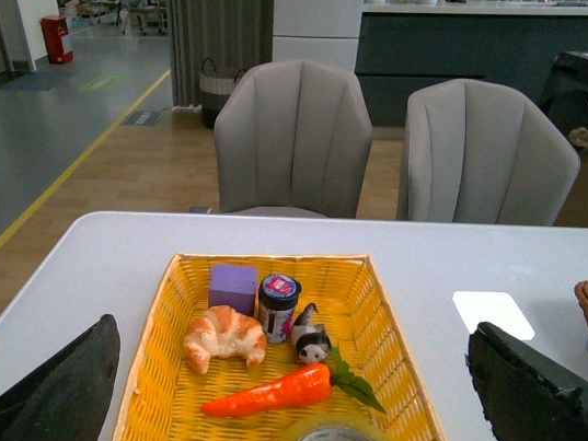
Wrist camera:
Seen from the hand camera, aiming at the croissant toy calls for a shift down.
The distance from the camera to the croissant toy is 50.9 centimeters.
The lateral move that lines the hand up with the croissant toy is 4.0 centimeters left.
